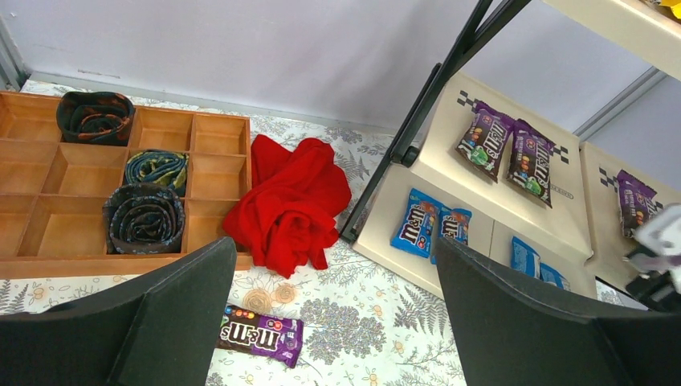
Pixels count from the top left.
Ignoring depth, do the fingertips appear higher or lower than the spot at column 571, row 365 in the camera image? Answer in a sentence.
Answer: The fingertips are higher in the camera image.
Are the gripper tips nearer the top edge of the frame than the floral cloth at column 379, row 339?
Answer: Yes.
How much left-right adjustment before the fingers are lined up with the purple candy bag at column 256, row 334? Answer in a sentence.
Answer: The left/right gap between the gripper fingers and the purple candy bag at column 256, row 334 measures 105 millimeters left.
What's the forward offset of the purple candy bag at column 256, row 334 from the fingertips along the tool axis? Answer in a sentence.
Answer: Along the tool axis, the purple candy bag at column 256, row 334 sits beyond the tool tip by 64 millimeters.
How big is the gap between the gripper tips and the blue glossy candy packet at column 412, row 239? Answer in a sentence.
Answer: The distance separating the blue glossy candy packet at column 412, row 239 from the fingertips is 428 millimeters.
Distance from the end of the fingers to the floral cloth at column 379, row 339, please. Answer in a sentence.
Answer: Measured at the fingertips, my distance to the floral cloth at column 379, row 339 is 399 millimeters.
